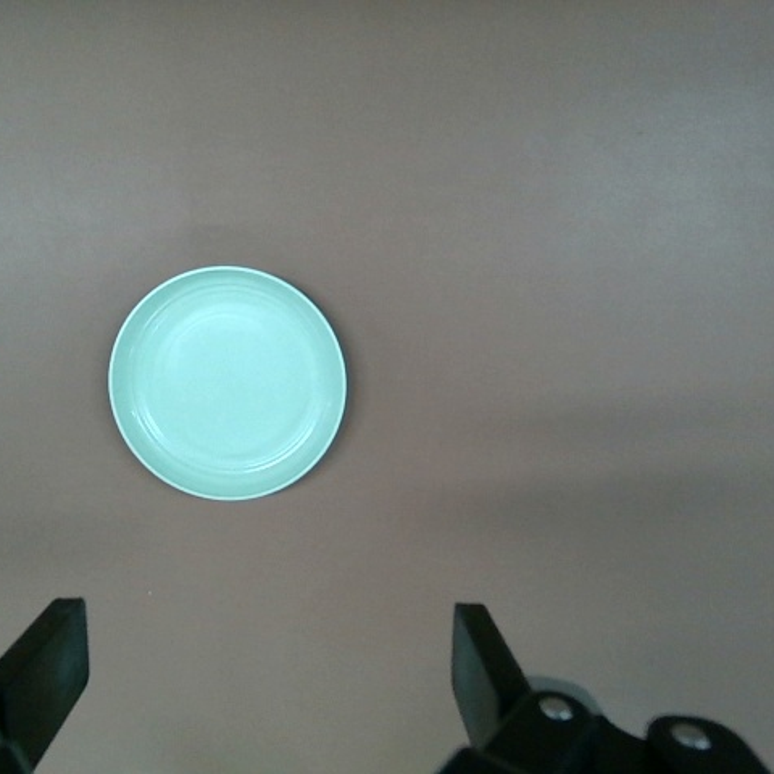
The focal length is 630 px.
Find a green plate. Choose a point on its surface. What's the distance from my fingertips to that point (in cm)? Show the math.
Where the fingertips would meet: at (275, 616), depth ≈ 16.4 cm
Green plate: at (228, 382), depth ≈ 54.1 cm
Forward = object depth − fingertip depth = 54.1 − 16.4 = 37.7 cm
Right of the fingertips ≈ -6.6 cm
Down from the fingertips ≈ -6.5 cm
Distance = √(forward² + right² + down²) = √(37.7² + (-6.6)² + (-6.5)²) = 38.8 cm
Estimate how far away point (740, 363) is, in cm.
53.7
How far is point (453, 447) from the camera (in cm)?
55.3
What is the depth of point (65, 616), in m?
0.137
